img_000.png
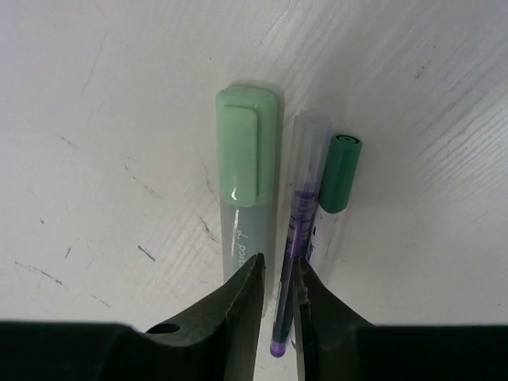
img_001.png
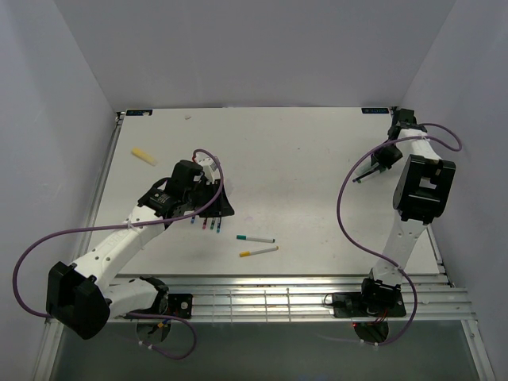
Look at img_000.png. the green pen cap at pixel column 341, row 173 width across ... 12 millimetres
